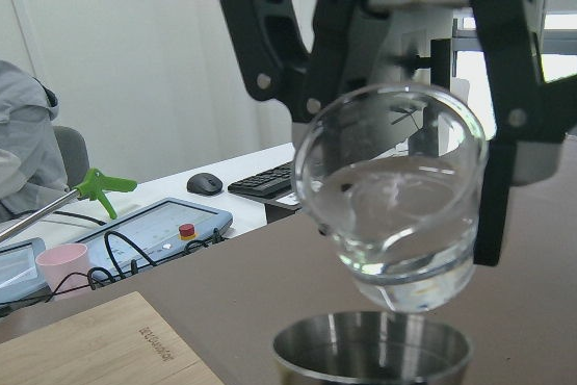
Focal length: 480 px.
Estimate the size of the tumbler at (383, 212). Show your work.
Physical size ≈ 7.4 cm
Endpoints: (373, 301), (399, 84)
Apparent size = √((399 − 373)² + (301 − 84)²) = 219 px
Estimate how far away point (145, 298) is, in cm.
60.1
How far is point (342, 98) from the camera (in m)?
0.148
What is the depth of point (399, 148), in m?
0.145
